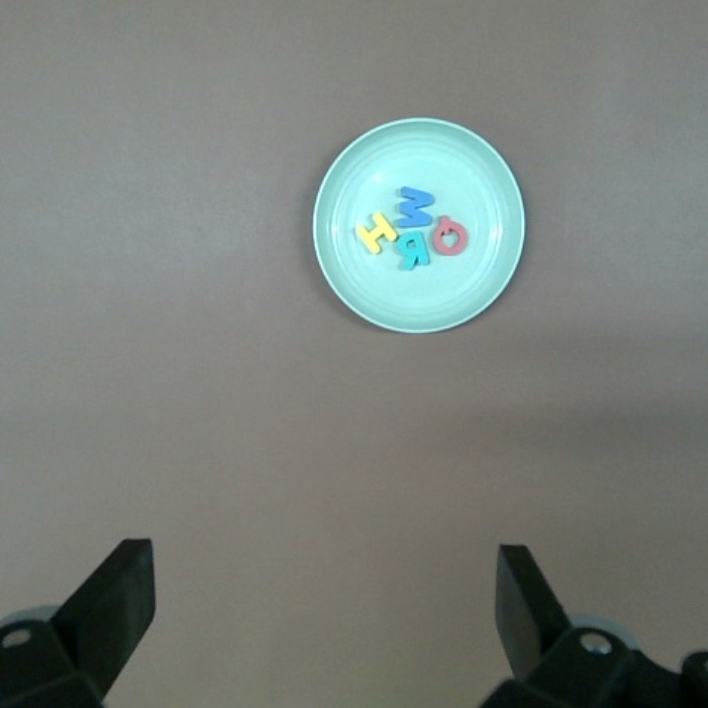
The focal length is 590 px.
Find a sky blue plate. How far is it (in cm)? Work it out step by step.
Position in the image: (440, 158)
Opposite edges: (418, 119), (418, 332)
Size in the image = 332 − 119 = 213 px
True size ≈ 19.9 cm
Distance from the camera = focal length × true size ÷ size in the image = 590 × 19.9 ÷ 213 = 55.1 cm
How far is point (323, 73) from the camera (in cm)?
56.0
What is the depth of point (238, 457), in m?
0.61
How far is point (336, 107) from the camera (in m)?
0.56
